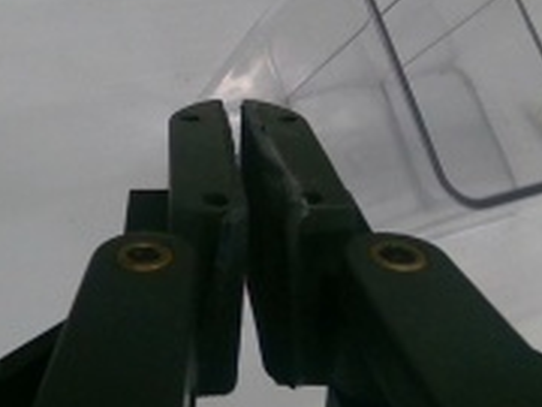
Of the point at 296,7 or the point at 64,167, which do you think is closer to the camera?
the point at 296,7

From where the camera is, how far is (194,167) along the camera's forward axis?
93mm

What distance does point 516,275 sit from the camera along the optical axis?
25.1 centimetres

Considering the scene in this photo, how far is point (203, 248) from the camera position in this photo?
8.4cm

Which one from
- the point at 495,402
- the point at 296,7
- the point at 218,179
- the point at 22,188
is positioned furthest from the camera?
the point at 22,188

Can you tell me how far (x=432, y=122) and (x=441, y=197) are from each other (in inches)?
5.60

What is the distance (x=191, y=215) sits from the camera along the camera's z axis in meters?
0.08

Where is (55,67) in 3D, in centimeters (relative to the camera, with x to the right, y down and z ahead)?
(-6.7, -4.2, 19.4)

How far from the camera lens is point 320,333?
86mm

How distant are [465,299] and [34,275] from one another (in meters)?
0.14

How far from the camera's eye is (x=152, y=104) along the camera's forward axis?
0.20m

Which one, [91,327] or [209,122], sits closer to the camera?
[91,327]

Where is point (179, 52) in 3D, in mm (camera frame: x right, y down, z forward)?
(-31, -50, 214)

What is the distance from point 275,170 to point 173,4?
14.3 centimetres

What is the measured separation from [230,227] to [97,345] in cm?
2.7

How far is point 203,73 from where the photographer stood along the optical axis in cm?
21.6

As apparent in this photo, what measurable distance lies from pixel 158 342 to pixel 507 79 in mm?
235

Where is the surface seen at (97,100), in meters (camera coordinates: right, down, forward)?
(-0.054, -0.032, 0.197)

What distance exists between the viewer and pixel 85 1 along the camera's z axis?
20.4cm

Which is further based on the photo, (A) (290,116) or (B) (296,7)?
(B) (296,7)

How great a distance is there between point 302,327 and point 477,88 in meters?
0.21

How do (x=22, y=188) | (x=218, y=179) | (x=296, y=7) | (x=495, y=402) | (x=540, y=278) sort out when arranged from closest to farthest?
1. (x=495, y=402)
2. (x=218, y=179)
3. (x=296, y=7)
4. (x=22, y=188)
5. (x=540, y=278)

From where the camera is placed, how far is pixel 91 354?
6.0cm
